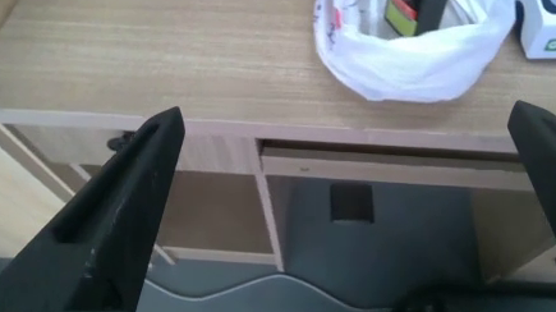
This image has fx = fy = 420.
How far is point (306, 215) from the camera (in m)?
1.124
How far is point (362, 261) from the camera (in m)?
1.056
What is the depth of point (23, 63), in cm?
46.1
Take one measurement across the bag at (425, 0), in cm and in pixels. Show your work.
True size: about 22.1 cm
Edges: (316, 0), (514, 0)
Size in the image = 514 - 316 = 198 px
